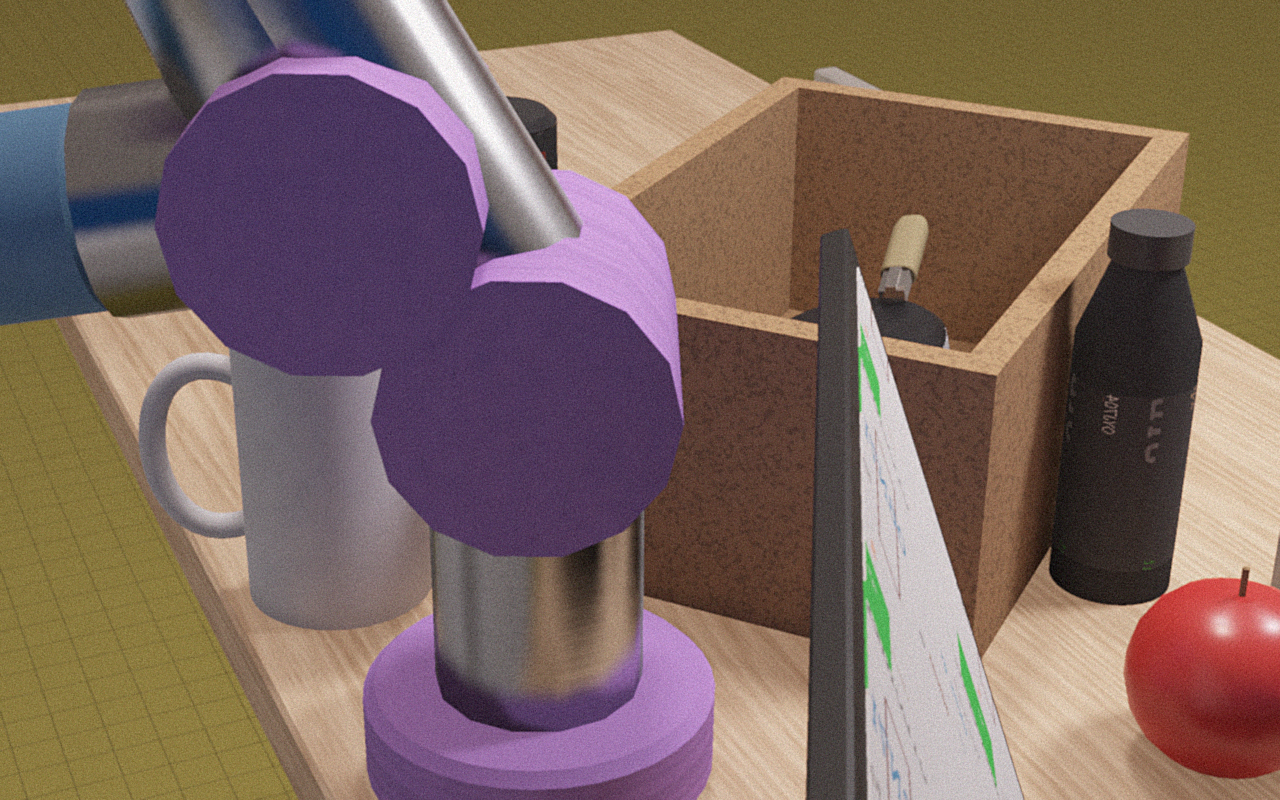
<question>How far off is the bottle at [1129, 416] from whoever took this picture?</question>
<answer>72.6cm</answer>
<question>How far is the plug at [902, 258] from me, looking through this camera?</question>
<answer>87.7cm</answer>
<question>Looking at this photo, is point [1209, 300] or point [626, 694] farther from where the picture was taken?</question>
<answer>Point [1209, 300]</answer>
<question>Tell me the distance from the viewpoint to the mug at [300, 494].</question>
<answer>71.5cm</answer>
